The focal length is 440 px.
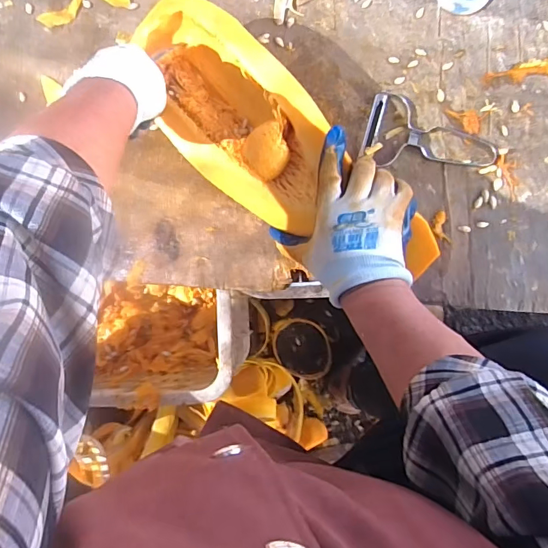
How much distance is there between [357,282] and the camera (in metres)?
0.406

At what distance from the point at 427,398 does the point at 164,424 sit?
512 mm

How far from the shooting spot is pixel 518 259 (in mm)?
500

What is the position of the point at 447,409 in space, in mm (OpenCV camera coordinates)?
(114, 88, 302)

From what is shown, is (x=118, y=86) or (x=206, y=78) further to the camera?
(x=206, y=78)

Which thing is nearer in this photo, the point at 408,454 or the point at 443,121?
the point at 408,454

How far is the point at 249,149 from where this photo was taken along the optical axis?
0.440m

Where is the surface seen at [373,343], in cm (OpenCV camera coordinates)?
(8.7, 5.9, 39.2)

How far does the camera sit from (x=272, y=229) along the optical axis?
484 millimetres

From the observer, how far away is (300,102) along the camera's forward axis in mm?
434

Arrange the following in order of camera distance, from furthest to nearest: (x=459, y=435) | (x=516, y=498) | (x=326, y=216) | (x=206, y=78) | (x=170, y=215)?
(x=170, y=215), (x=206, y=78), (x=326, y=216), (x=459, y=435), (x=516, y=498)

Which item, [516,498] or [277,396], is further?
[277,396]

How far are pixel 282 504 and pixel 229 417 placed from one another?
294 mm

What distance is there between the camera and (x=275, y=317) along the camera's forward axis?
0.811 metres

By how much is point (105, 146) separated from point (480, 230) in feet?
1.345

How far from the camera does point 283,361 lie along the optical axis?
0.802m

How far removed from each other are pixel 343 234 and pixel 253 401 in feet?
1.273

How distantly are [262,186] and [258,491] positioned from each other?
322mm

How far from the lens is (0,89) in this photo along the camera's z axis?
56.5cm

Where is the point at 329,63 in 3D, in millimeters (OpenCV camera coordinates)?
(68, -259, 515)

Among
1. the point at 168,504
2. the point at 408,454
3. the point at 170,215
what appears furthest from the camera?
the point at 170,215

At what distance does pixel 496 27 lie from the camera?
50.5 cm

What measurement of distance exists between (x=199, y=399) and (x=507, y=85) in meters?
0.523
